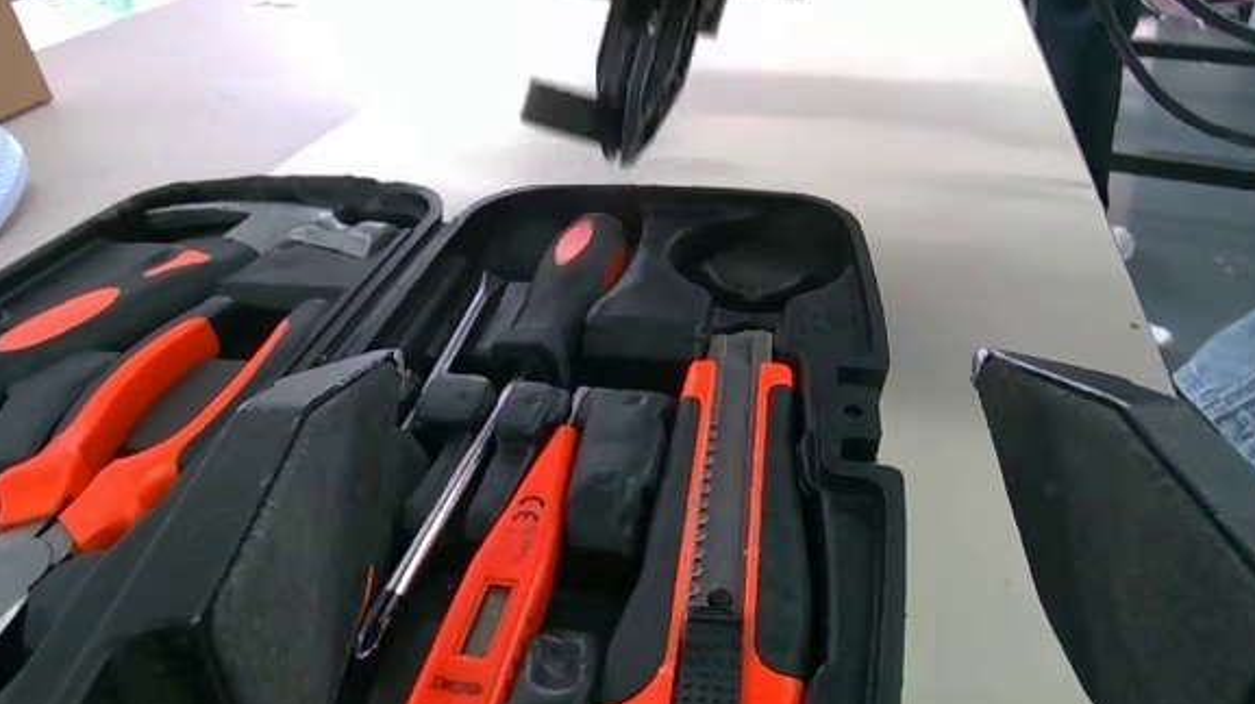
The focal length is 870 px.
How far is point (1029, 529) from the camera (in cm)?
8.9
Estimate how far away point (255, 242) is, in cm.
31.1
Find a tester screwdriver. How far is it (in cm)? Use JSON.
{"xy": [586, 259], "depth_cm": 27.8}
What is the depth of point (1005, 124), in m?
0.420
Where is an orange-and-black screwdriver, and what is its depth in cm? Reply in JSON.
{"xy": [701, 692], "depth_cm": 15.2}
